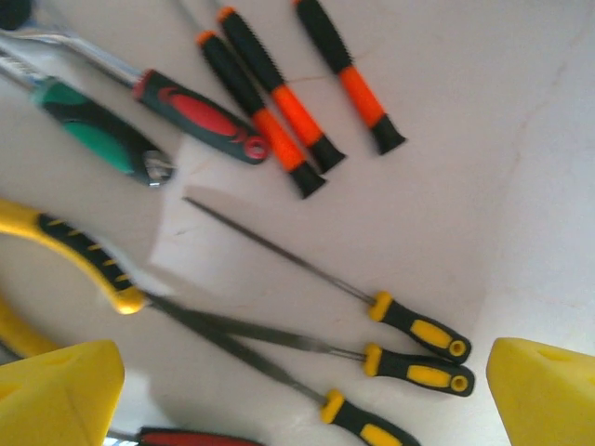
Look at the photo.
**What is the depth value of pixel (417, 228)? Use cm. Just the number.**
20.6

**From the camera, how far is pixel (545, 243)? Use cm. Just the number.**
21.9

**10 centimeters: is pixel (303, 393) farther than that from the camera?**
Yes

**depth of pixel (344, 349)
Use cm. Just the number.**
19.9

